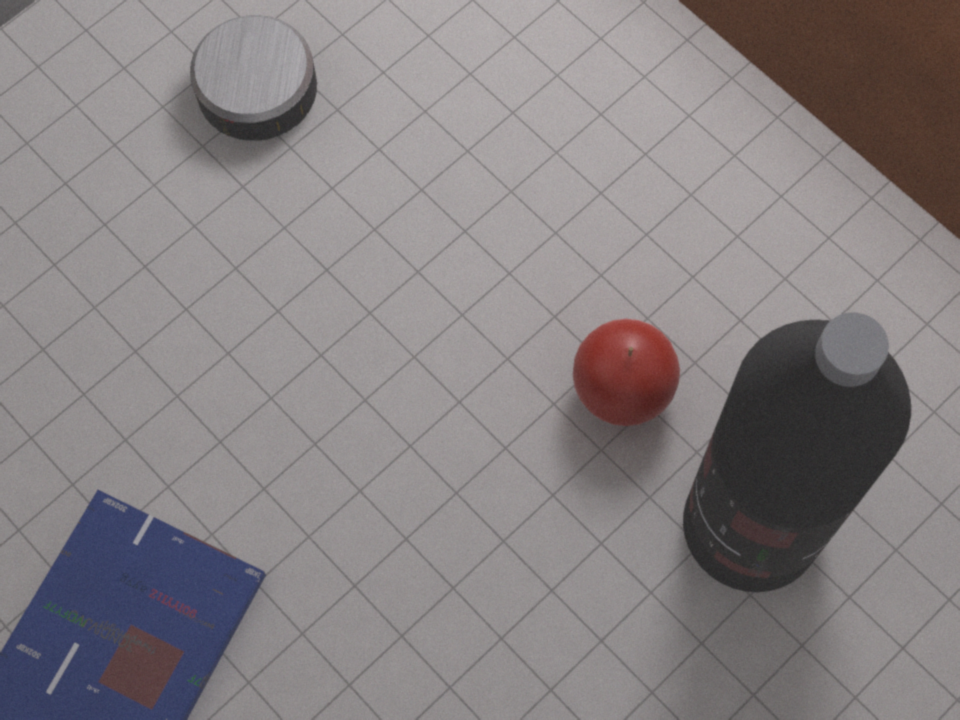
closest to lens, the bottle at pixel (795,449) or the can at pixel (254,77) ... The bottle
the point at (364,19) z-depth ... 113.6 centimetres
estimated depth of the point at (895,349) ... 104.0 centimetres
lens-to-point at (174,303) distance ... 105.8 centimetres
